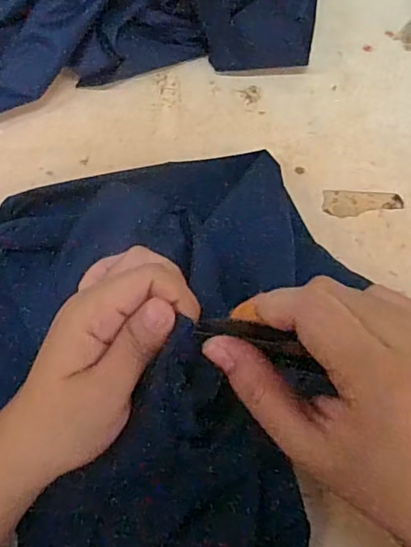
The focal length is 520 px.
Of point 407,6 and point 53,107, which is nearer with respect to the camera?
point 53,107

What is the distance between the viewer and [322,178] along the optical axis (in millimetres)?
452

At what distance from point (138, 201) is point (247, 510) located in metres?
0.208

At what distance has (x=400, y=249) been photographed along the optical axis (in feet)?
1.424

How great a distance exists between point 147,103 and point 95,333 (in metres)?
0.294

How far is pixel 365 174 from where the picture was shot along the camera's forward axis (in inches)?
18.04

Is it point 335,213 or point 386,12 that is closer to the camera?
point 335,213

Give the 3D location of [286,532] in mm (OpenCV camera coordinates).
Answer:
(45, 147, 344)

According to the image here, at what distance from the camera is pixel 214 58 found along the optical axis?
1.557 ft

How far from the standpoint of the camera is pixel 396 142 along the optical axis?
474 millimetres

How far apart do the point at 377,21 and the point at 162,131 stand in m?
0.272

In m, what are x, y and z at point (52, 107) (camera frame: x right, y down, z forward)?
(-0.136, -0.149, 0.437)

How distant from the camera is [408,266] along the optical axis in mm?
429

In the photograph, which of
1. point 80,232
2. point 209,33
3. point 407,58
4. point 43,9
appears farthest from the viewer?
point 407,58

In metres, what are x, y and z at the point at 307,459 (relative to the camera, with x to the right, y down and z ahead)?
(0.037, 0.068, 0.218)

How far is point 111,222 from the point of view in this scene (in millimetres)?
365

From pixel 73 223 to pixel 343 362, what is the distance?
23.2 centimetres

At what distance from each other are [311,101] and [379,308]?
0.317m

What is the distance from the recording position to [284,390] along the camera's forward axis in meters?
0.221

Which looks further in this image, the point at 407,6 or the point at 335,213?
the point at 407,6

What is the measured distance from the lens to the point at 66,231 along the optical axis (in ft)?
1.193

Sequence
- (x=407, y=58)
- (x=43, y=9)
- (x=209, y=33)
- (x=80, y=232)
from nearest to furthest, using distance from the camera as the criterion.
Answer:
1. (x=80, y=232)
2. (x=43, y=9)
3. (x=209, y=33)
4. (x=407, y=58)

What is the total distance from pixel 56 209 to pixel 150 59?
18.7cm
